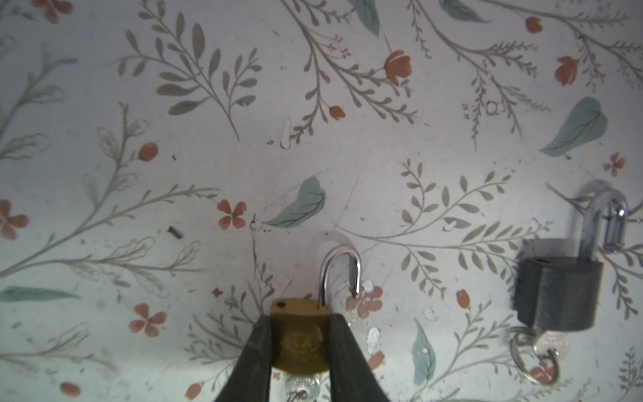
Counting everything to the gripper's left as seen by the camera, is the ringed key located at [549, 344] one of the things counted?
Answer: no
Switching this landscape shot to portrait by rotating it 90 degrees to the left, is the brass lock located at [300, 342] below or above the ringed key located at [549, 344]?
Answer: below
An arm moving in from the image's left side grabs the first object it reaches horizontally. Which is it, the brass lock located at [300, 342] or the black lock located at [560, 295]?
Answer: the brass lock
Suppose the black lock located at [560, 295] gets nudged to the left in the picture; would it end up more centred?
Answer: yes
